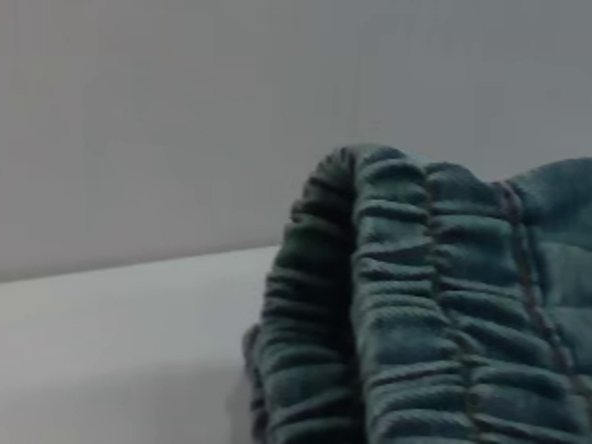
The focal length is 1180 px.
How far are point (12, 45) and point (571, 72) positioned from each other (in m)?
0.174

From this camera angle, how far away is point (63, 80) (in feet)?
1.056

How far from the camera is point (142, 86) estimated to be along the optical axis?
13.01 inches

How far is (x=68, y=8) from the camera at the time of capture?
31.0 cm

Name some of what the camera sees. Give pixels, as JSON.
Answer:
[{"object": "ruffled waist", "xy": [412, 421]}]

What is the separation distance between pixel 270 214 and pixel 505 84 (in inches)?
3.29

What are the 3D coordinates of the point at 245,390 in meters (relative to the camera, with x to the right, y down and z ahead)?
(-0.014, 0.046, 0.327)

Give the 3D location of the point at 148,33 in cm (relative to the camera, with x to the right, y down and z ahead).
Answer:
(-4.0, -5.2, 32.1)

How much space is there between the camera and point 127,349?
0.337 m

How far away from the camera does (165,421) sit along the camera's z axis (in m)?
0.315

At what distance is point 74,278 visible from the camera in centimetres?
36.1

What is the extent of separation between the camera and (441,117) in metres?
0.370

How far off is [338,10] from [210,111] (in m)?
0.047

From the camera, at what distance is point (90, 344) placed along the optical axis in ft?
1.110

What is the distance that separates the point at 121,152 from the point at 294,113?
0.053 metres
